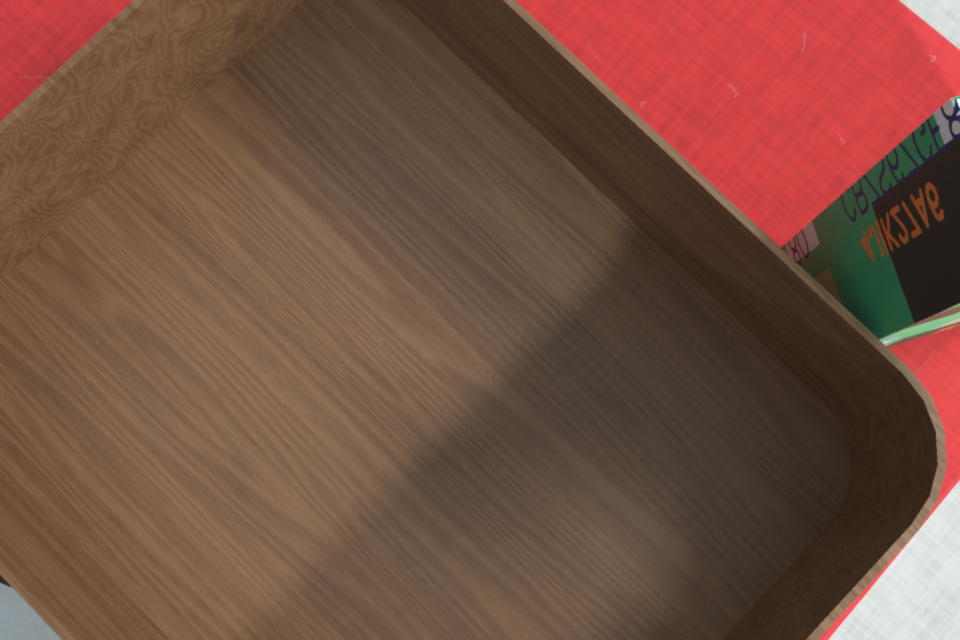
is the surface at (698, 368) further away than 0.6 m from cam
No.

is the surface at (77, 516) further away than 0.6 m from cam
No.

is the surface at (745, 142) further away than 0.3 m from cam
Yes.

is the surface at (686, 380) further away than 0.19 m from cam
Yes.

is the surface at (463, 439) further away than 0.2 m from cam
Yes.

is the surface at (764, 94) further away than 0.6 m from cam
No.

How far does the camera sit from the surface at (42, 11) (metres)? Number only.
0.443

What is the distance between the surface at (745, 142) and the surface at (77, 516), measured point to point (metres)? Number only.
0.256

